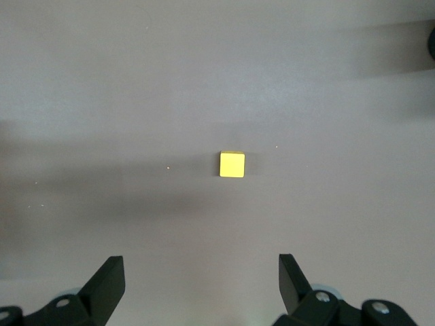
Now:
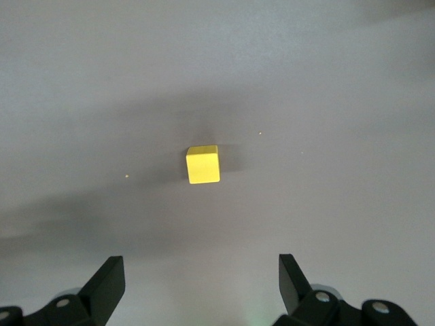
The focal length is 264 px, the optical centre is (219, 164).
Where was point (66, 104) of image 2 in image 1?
[134, 106]
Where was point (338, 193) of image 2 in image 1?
[334, 204]
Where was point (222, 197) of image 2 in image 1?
[240, 195]
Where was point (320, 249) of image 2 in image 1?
[316, 253]
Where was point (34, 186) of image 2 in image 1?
[90, 167]
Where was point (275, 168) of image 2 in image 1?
[285, 176]
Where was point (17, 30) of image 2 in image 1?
[114, 51]
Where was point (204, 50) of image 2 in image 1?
[243, 81]
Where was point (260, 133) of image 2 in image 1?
[276, 147]
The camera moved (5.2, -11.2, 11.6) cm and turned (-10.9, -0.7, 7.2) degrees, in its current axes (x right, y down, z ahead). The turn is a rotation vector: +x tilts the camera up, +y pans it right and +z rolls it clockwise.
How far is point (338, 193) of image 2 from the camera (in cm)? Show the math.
Same point in image 1: (334, 204)
Lens distortion: small
Corrected for the turn = (334, 204) rotated by (10.9, 0.7, -7.2) degrees = (338, 139)
Disparity in y = 139 - 193 = -54 px
Pixels from centre = 139 - 164 = -25 px
Depth = (focal length × move down - pixels from centre × move ahead) / disparity = (264 × (-11.2) - (-25) × 11.6) / (-54) = (-2956.8 - (-290)) / (-54) = -2666.8 / (-54) = 49.4 cm
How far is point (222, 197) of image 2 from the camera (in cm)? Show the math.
Same point in image 1: (240, 195)
Lens distortion: small
Corrected for the turn = (240, 195) rotated by (10.9, 0.7, -7.2) degrees = (244, 142)
Disparity in y = 142 - 197 = -55 px
Pixels from centre = 142 - 164 = -22 px
Depth = (focal length × move down - pixels from centre × move ahead) / disparity = (264 × (-11.2) - (-22) × 11.6) / (-55) = (-2956.8 - (-255.2)) / (-55) = -2701.6 / (-55) = 49.1 cm
